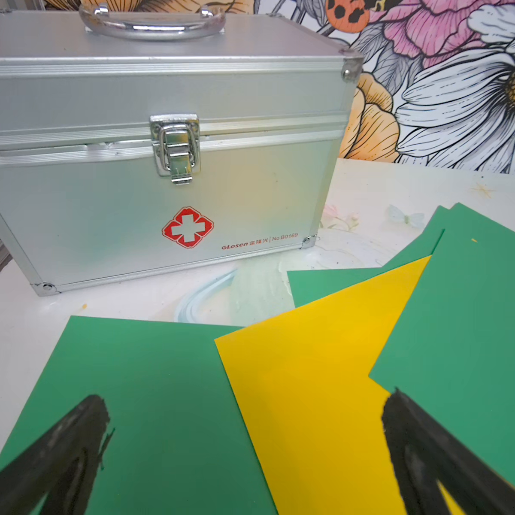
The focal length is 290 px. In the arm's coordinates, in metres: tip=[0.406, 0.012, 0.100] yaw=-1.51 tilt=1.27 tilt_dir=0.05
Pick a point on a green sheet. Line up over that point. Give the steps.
Green sheet: at (182, 464)
Where the gripper would land: (241, 475)
Error right in the image ≈ -0.033 m
Error up in the image ≈ 0.005 m
Image right, in the arm's axes = (cos(yaw), sin(yaw)) = (cos(-1.51), sin(-1.51)) = (0.061, -0.998)
Image up, in the arm's axes = (-sin(yaw), cos(yaw)) = (0.998, 0.061)
Move = error right × image right + error up × image up = -0.033 × (0.061, -0.998) + 0.005 × (0.998, 0.061) = (0.003, 0.033) m
Target = tip + move = (0.406, 0.012) + (0.003, 0.033) = (0.409, 0.045) m
Length of the move = √(0.003² + 0.033²) = 0.033 m
Lined up before moving (within 0.02 m)? 0.033 ≥ 0.02, so no
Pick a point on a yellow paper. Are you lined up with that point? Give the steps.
Yellow paper: at (299, 362)
Where the gripper would land: (241, 475)
Error right in the image ≈ 0.041 m
Error up in the image ≈ 0.063 m
Image right, in the arm's axes = (cos(yaw), sin(yaw)) = (cos(-1.51), sin(-1.51)) = (0.061, -0.998)
Image up, in the arm's axes = (-sin(yaw), cos(yaw)) = (0.998, 0.061)
Move = error right × image right + error up × image up = 0.041 × (0.061, -0.998) + 0.063 × (0.998, 0.061) = (0.065, -0.037) m
Target = tip + move = (0.406, 0.012) + (0.065, -0.037) = (0.471, -0.025) m
Length of the move = √(0.065² + (-0.037)²) = 0.075 m
Lined up (within 0.02 m)? 0.075 ≥ 0.02, so no
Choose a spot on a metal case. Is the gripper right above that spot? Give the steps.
Metal case: at (50, 108)
Where the gripper would land: (241, 475)
Error right in the image ≈ -0.105 m
Error up in the image ≈ 0.123 m
Image right, in the arm's axes = (cos(yaw), sin(yaw)) = (cos(-1.51), sin(-1.51)) = (0.061, -0.998)
Image up, in the arm's axes = (-sin(yaw), cos(yaw)) = (0.998, 0.061)
Move = error right × image right + error up × image up = -0.105 × (0.061, -0.998) + 0.123 × (0.998, 0.061) = (0.116, 0.112) m
Target = tip + move = (0.406, 0.012) + (0.116, 0.112) = (0.522, 0.124) m
Length of the move = √(0.116² + 0.112²) = 0.161 m
Lined up (within 0.02 m)? 0.161 ≥ 0.02, so no
